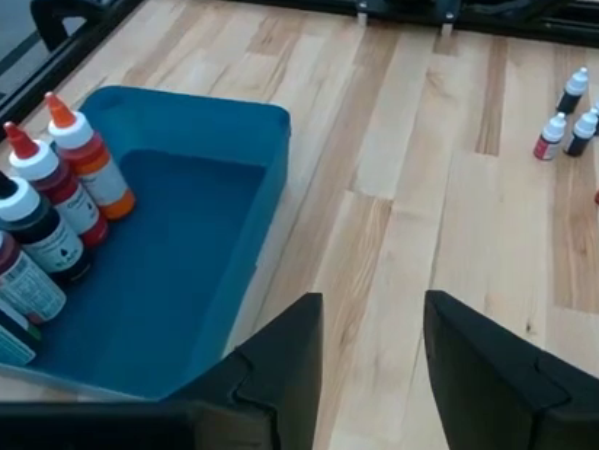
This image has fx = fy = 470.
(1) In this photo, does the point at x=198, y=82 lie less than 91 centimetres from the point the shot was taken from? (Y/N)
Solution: Y
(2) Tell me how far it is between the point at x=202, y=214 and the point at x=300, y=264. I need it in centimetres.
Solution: 10.3
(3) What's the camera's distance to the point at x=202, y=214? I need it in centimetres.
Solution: 42.7
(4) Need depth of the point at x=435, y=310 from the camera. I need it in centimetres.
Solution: 9.2
